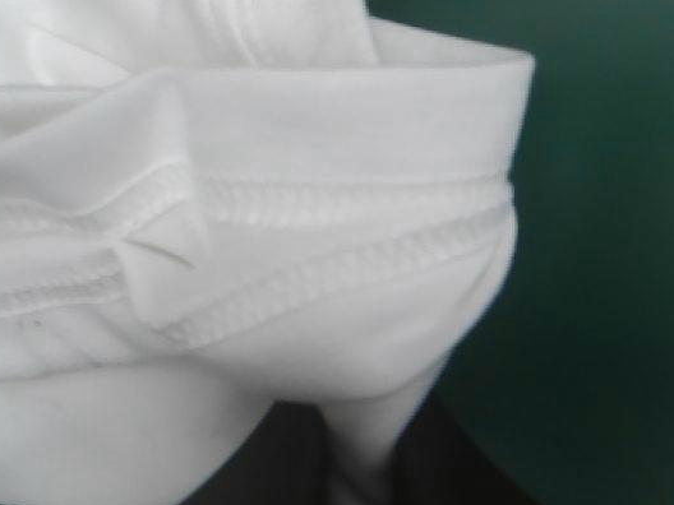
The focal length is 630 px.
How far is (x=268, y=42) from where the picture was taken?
11.4cm

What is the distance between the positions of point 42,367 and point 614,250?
12.0 centimetres

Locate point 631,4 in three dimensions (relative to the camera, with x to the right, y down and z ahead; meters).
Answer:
(0.046, -0.039, 0.098)

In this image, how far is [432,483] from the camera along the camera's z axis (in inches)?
3.04

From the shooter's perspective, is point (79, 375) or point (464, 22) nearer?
point (464, 22)

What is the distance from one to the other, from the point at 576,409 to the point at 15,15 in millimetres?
141

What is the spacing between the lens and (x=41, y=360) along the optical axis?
0.14m

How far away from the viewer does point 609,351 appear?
11.1 cm

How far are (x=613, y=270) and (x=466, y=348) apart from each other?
0.03 m

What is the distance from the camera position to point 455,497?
7.4 cm

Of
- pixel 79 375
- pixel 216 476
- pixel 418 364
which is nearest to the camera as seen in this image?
pixel 216 476

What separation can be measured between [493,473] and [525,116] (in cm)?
6.1

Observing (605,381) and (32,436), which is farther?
(32,436)

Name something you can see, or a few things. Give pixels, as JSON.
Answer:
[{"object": "T-shirt", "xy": [262, 199]}]

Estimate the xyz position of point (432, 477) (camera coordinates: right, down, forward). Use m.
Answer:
(0.012, 0.028, 0.079)

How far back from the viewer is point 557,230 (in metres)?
0.11

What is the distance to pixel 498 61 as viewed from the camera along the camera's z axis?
0.11 metres

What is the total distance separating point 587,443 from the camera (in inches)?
4.58
